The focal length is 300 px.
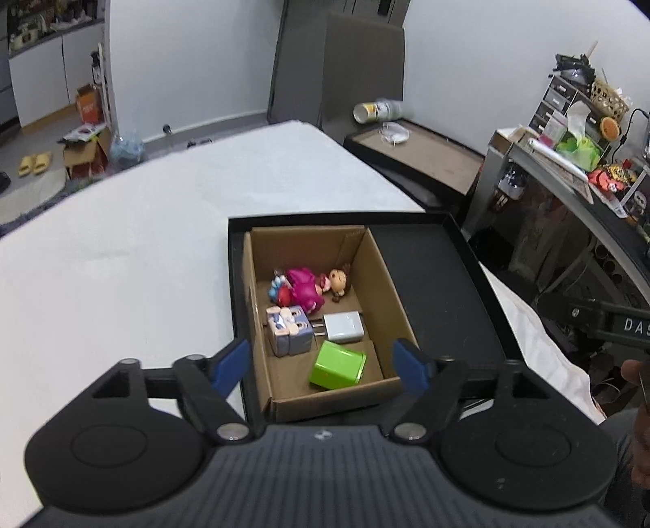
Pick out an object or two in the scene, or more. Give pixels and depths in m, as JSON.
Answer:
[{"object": "grey-blue block-shaped rabbit toy", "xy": [289, 329], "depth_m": 0.328}, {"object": "shallow black rectangular tray", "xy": [443, 285], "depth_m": 0.479}, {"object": "white cloth-covered worktop", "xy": [122, 263], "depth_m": 0.395}, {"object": "open brown cardboard box", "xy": [400, 309], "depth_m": 0.314}, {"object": "white square plug charger", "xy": [344, 325], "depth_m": 0.369}, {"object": "bright green plastic box", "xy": [338, 365], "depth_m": 0.302}]

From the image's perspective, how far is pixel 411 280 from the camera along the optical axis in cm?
47.2

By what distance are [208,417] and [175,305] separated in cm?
35.1

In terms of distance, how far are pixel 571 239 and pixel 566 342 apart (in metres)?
0.33

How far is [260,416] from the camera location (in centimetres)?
30.4

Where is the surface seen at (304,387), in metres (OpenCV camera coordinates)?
(-0.018, 0.133, 0.327)

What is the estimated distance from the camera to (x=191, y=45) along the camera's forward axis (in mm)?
1055

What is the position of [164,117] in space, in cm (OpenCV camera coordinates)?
(-80.2, -78.3, 126.1)

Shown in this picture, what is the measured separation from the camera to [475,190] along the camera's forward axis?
634mm

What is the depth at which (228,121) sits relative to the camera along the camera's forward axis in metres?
1.53

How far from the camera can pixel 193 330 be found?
35.5 cm

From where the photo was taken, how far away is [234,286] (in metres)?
0.40

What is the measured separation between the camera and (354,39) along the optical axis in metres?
0.73

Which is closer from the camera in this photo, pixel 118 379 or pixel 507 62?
pixel 118 379

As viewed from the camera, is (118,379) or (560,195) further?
(560,195)

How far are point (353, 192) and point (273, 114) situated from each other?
1.37 m

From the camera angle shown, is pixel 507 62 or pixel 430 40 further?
pixel 430 40

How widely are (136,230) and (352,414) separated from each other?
43.4 cm
